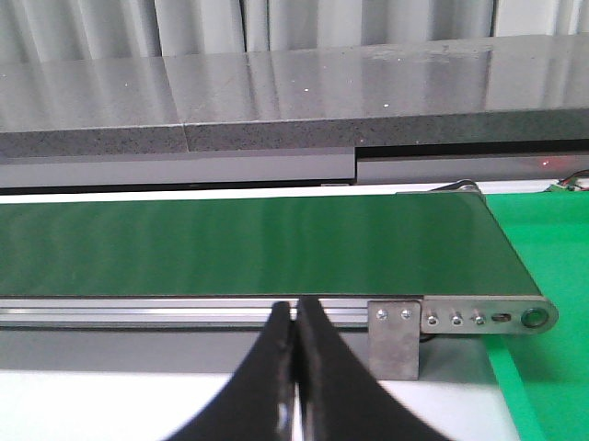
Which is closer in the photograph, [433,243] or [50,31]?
[433,243]

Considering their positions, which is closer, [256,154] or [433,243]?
[433,243]

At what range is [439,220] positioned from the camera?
0.377 metres

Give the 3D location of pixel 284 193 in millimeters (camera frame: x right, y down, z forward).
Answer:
(-9, -22, 601)

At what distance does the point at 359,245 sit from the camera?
0.350 meters

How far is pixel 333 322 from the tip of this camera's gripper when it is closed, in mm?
197

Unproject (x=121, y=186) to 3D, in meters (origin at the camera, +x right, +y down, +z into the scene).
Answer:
(-0.241, -0.034, 0.648)

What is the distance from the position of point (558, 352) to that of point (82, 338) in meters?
0.371

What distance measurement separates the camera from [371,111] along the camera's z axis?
0.585 m

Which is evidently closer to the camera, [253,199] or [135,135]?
[253,199]

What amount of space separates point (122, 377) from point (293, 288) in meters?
0.149

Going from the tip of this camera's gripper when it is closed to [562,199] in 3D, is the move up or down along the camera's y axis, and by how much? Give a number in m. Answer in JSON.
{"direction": "up", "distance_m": 0.042}

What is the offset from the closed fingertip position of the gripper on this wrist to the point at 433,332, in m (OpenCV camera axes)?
(0.089, 0.048, 0.179)

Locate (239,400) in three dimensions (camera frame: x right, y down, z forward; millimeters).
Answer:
(-8, 30, 71)

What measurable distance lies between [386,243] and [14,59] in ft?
4.405

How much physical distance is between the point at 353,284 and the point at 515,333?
106 mm

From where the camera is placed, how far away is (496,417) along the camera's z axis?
0.292 metres

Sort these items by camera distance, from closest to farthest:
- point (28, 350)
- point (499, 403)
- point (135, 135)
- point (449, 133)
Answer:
1. point (499, 403)
2. point (28, 350)
3. point (449, 133)
4. point (135, 135)

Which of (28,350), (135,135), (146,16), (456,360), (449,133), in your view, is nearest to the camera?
(456,360)

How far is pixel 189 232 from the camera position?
386 millimetres

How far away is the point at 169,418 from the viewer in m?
0.306

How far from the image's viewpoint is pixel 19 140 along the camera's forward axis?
0.618 m

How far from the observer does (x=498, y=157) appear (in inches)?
23.13

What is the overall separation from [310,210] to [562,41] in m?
0.851

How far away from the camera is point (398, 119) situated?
55.9cm

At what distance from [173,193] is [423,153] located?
34.5 cm

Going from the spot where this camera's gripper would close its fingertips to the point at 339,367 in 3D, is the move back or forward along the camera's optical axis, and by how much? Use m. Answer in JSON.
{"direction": "back", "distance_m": 0.036}
